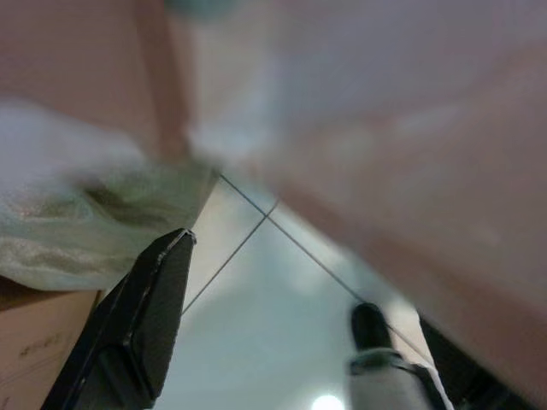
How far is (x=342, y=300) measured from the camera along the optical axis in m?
0.62

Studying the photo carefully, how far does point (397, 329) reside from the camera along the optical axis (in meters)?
0.59

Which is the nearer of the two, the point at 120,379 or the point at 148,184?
the point at 120,379

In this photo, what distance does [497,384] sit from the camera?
2.83 inches

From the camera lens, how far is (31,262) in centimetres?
36.0

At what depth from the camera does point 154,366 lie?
0.08 meters

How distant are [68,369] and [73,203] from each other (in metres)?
0.30

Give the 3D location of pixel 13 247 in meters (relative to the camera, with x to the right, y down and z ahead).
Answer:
(-0.265, 0.044, 0.349)

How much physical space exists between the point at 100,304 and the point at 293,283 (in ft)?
1.89

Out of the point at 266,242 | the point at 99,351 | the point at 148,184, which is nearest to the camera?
the point at 99,351

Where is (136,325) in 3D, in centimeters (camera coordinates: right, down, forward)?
(-2.9, 2.5, 7.3)

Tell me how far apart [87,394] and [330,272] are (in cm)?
58.0

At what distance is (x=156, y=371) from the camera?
0.261 feet

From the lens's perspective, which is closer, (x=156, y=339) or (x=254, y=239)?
(x=156, y=339)

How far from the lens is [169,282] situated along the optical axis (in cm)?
8.9

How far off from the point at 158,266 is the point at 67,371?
29 millimetres

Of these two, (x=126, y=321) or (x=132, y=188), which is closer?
(x=126, y=321)

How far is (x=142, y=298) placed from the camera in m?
0.08

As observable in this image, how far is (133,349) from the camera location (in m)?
0.07

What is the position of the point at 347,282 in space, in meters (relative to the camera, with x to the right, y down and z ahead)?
(0.126, 0.139, 0.614)

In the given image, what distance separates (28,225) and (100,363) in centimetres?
33.8

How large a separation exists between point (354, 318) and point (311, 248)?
0.14 m

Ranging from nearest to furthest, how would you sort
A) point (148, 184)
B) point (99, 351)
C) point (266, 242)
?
1. point (99, 351)
2. point (148, 184)
3. point (266, 242)
